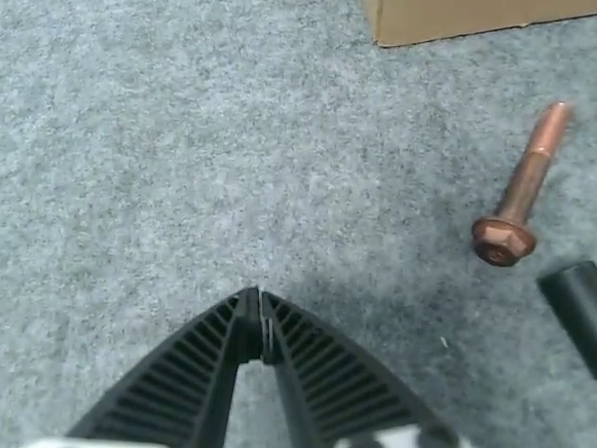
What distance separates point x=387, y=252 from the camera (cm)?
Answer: 16.1
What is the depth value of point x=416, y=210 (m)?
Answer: 0.165
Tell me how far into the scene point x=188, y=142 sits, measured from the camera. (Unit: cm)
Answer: 17.7
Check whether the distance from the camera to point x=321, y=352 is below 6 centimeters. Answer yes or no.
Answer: no
